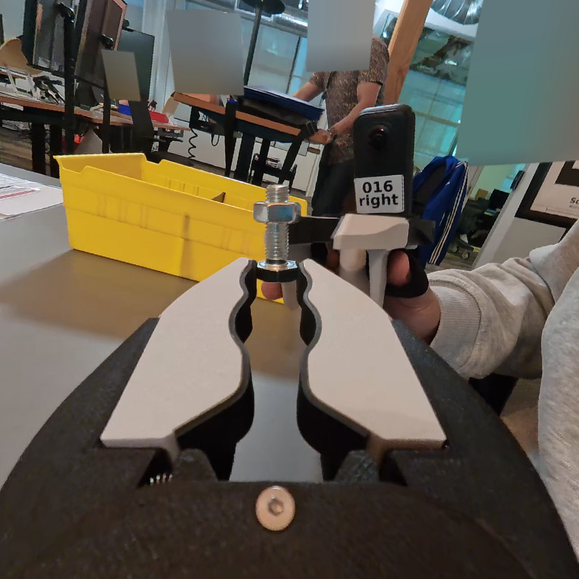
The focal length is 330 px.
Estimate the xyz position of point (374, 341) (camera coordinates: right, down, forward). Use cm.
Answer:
(2.2, 1.3, 8.7)

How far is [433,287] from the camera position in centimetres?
31.8

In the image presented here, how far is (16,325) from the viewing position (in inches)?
9.71

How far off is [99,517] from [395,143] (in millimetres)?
267

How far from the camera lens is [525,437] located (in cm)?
24.0

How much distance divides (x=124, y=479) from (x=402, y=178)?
259 mm

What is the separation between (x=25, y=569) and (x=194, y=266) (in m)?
0.35

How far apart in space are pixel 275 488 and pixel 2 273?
370 mm

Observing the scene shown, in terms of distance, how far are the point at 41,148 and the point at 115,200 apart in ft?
10.36

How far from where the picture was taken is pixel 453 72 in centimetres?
491.9

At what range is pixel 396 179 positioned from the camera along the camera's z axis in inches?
10.11

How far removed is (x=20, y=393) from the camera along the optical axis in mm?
198

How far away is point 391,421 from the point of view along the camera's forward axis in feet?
0.22

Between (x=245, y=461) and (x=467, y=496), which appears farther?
(x=245, y=461)

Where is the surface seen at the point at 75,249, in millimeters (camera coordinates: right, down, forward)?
(-256, -48, 385)

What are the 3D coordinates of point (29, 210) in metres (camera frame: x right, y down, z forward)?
(-0.370, -0.113, 0.453)

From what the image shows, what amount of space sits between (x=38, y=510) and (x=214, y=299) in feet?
0.20

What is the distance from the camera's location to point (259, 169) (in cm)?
266.0

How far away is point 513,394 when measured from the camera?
1.335ft
